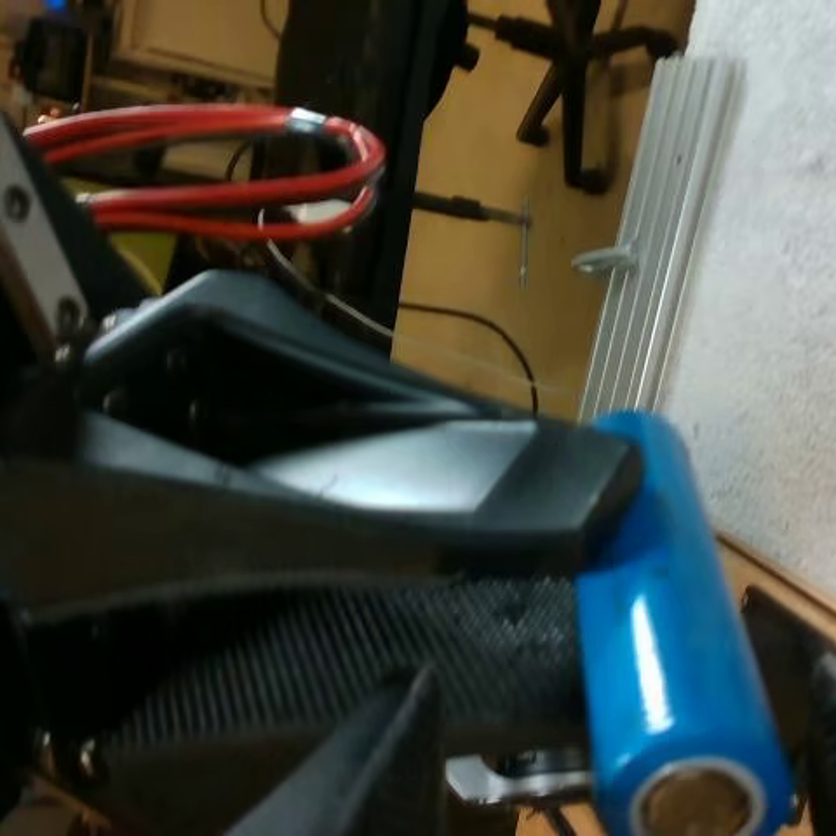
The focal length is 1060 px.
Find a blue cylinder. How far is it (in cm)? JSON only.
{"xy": [674, 692], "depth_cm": 10.3}
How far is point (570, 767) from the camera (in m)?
0.441
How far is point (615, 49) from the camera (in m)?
2.097
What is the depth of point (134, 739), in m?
0.142
